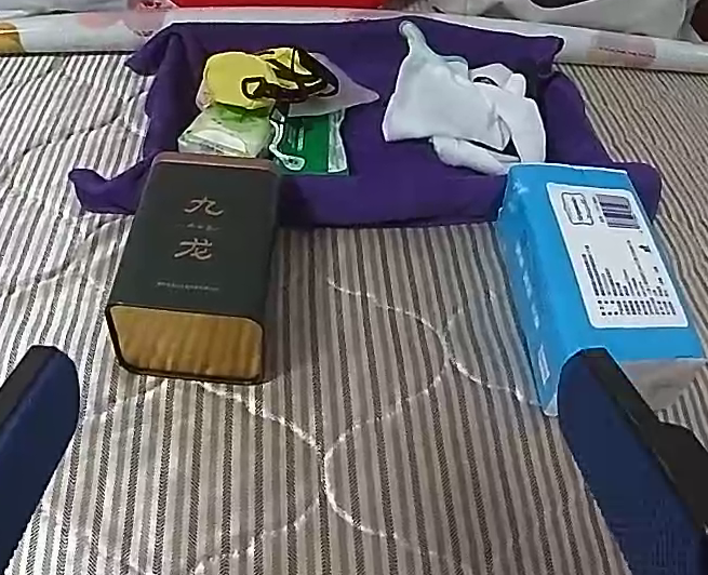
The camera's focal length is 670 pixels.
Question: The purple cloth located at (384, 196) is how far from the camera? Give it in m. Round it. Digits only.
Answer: 0.43

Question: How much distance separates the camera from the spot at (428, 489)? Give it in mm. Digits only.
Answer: 334

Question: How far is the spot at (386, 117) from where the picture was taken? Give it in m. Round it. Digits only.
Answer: 0.50

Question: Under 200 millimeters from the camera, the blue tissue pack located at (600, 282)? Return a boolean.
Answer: False

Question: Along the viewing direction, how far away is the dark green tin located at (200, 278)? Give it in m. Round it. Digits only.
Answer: 0.32

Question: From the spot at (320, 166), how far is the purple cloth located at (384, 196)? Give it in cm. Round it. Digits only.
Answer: 6

